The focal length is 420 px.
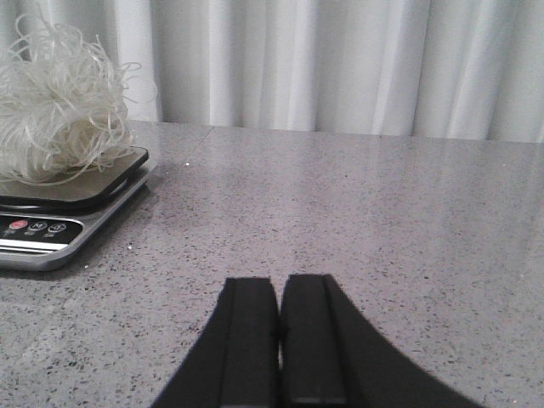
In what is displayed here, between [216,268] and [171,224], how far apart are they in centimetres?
8.0

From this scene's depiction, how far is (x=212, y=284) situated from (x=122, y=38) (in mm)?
529

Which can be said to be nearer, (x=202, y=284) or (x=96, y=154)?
(x=202, y=284)

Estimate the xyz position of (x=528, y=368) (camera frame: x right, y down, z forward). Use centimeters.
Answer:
(14.4, 9.7, 23.5)

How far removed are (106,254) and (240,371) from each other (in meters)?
0.277

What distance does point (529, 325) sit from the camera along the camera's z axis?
268mm

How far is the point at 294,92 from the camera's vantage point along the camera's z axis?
0.683 meters

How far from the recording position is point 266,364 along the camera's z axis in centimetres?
7.3

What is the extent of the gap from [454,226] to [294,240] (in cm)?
15.6

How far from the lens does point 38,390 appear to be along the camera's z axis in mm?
207

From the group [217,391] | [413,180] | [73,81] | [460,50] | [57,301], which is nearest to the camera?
[217,391]

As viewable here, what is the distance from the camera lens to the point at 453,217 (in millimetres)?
411

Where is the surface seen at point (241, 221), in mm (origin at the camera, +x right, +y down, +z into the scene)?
(-25, 25, 382)

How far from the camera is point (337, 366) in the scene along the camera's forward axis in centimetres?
7.5

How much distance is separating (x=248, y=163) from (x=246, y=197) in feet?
0.350

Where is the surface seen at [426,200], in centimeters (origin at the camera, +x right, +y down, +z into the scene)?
(16.6, 0.6, 44.6)

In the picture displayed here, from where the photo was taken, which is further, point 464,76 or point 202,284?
point 464,76

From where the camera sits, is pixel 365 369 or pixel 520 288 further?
pixel 520 288

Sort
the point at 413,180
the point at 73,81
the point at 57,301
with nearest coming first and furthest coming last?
the point at 57,301 → the point at 73,81 → the point at 413,180

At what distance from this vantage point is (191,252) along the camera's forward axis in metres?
0.329

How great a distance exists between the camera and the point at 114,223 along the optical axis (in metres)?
0.367

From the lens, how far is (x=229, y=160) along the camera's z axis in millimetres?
541

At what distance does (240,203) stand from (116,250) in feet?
0.436
